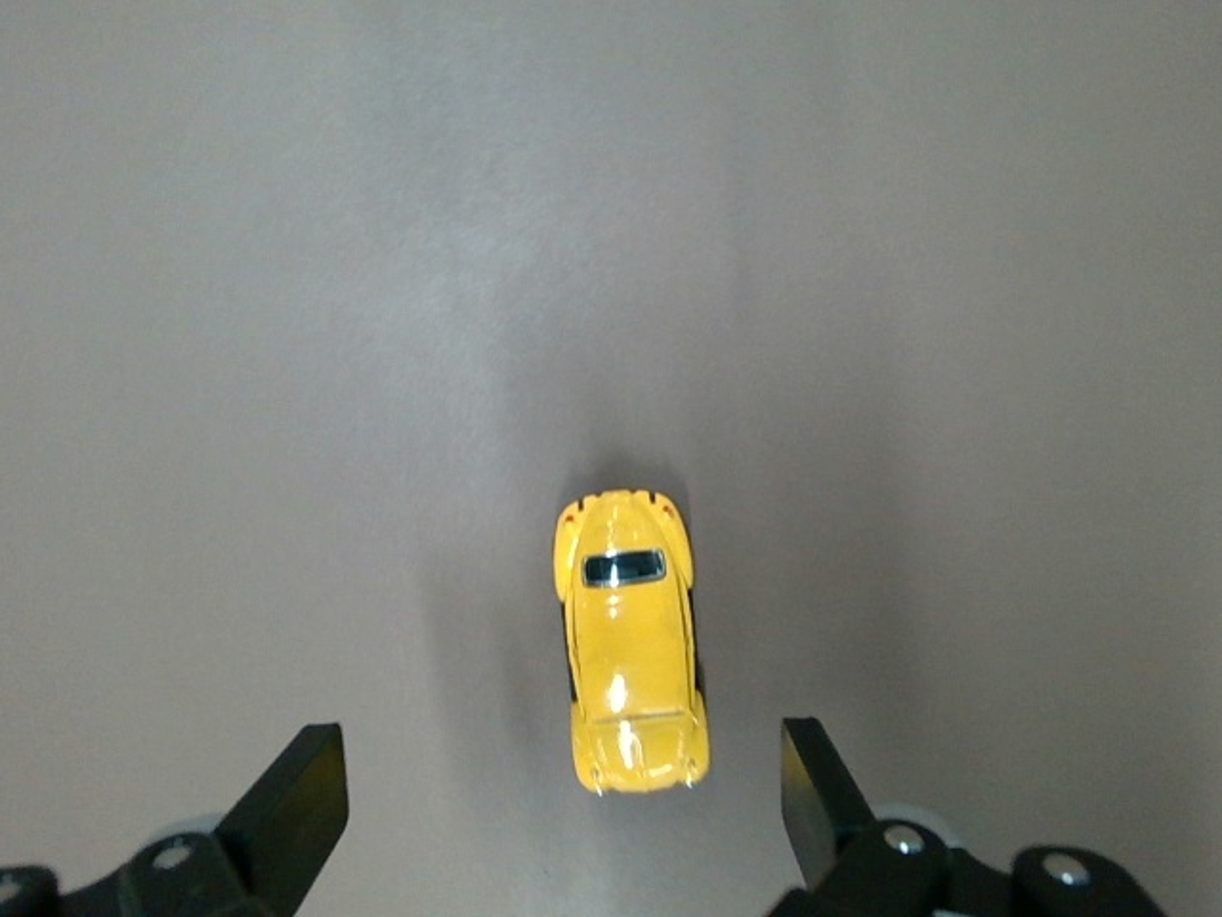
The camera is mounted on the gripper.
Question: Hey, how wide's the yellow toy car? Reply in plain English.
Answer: Measured across, the yellow toy car comes to 4.2 cm.

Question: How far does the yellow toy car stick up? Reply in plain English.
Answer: The yellow toy car rises 3.6 cm from the table.

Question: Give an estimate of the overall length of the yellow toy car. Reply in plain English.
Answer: The object referred to as the yellow toy car is roughly 10.2 cm long.

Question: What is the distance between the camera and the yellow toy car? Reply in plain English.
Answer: The yellow toy car appears at a camera distance of 24.0 cm.

